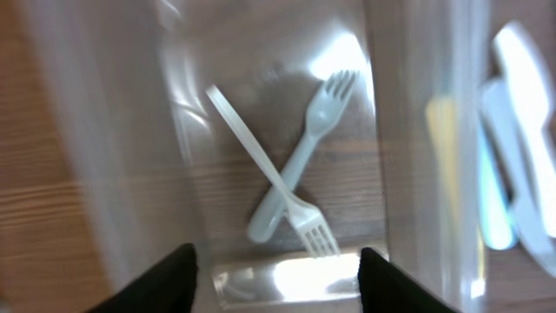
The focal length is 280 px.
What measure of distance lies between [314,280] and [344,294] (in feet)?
0.103

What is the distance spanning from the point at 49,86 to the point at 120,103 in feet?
0.207

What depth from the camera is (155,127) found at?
0.780ft

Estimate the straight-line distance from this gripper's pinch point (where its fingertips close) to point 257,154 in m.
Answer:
0.147

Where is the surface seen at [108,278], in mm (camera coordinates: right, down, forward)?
(-167, 118, 273)

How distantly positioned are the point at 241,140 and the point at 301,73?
0.072 m

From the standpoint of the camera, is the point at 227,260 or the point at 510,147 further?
the point at 227,260

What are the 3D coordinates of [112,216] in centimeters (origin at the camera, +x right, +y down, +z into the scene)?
(-15.4, 5.5, 25.8)

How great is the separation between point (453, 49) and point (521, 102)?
0.063 meters

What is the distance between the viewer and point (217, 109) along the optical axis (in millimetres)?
231

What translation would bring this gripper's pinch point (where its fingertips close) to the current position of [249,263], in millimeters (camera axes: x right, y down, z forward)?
(-26, 64, 164)

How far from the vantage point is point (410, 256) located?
0.812 ft

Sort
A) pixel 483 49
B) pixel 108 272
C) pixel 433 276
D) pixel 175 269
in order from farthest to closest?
pixel 108 272 → pixel 433 276 → pixel 483 49 → pixel 175 269

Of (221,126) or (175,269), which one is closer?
(175,269)

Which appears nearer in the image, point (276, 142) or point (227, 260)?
point (276, 142)

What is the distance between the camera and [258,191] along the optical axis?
0.244 meters

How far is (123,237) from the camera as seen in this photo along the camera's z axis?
0.860 feet

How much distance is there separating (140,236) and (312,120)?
0.189 meters

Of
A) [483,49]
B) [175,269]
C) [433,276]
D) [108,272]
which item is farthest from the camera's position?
[108,272]

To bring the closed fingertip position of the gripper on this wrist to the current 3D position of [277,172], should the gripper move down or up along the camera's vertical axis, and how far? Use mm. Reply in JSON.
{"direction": "up", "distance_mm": 21}

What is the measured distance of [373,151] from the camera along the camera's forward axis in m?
0.230

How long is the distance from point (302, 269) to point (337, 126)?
0.133m

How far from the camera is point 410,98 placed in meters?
0.219

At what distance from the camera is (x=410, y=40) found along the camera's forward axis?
0.211 m

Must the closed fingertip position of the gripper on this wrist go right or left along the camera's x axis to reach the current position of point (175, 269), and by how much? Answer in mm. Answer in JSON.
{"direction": "left", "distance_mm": 27}

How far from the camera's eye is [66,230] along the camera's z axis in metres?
0.264

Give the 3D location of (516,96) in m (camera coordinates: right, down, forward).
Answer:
(0.174, -0.045, 0.205)
